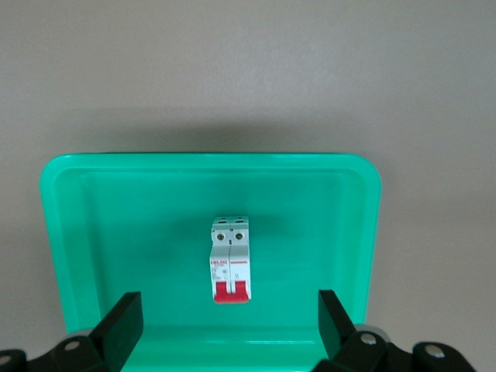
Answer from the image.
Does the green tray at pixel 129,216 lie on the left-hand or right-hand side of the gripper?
left

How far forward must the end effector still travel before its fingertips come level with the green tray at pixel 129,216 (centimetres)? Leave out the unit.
16.5

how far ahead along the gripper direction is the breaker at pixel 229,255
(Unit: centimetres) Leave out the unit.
10.5

